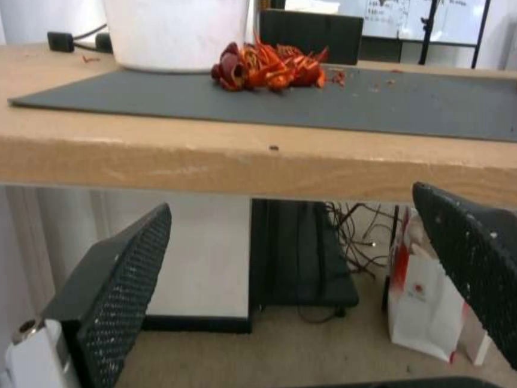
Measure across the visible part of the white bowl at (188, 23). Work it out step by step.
True span ≈ 17.5 cm
Edge pixels: (105, 11), (244, 31)
Apparent span = √((244 − 105)² + (31 − 11)²) = 140 px
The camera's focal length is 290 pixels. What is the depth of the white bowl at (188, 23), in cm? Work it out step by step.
Depth = focal length × true span ÷ apparent span = 290 × 17.5 ÷ 140 = 36.2 cm
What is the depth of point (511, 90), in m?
0.443
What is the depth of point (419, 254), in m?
0.964
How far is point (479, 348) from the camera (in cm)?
99.1
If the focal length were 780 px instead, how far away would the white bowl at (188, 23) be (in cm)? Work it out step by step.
Depth = focal length × true span ÷ apparent span = 780 × 17.5 ÷ 140 = 97.5 cm
